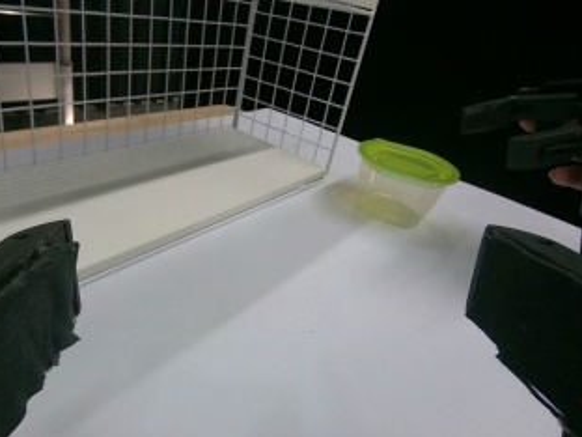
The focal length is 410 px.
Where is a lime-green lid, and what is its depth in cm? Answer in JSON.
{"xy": [416, 172], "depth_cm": 40.3}
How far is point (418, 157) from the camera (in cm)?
42.5
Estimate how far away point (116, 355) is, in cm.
22.6
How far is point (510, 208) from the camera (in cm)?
52.5
